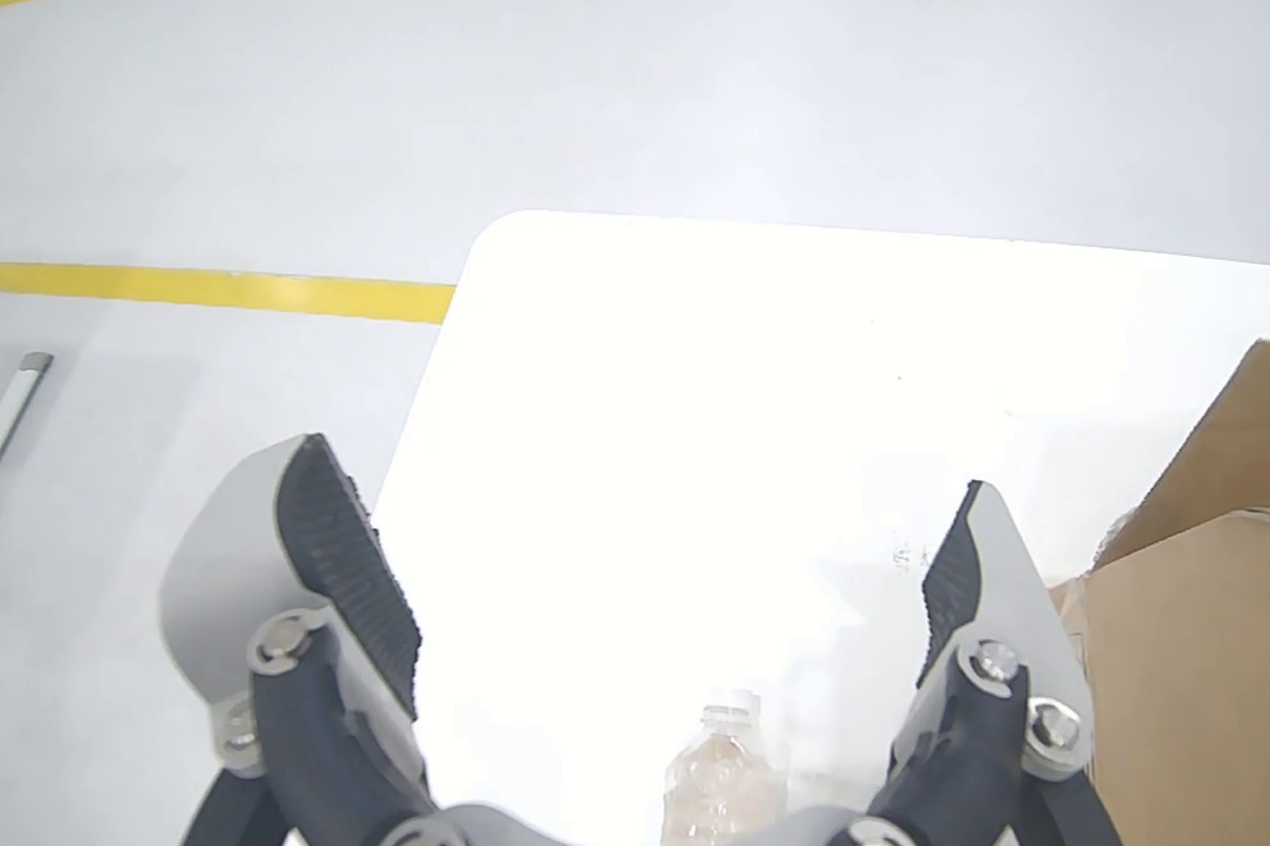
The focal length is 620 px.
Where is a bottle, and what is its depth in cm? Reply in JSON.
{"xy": [723, 791], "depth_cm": 37.0}
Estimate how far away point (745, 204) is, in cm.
130.2
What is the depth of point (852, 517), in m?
0.436
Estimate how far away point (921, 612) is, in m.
0.406
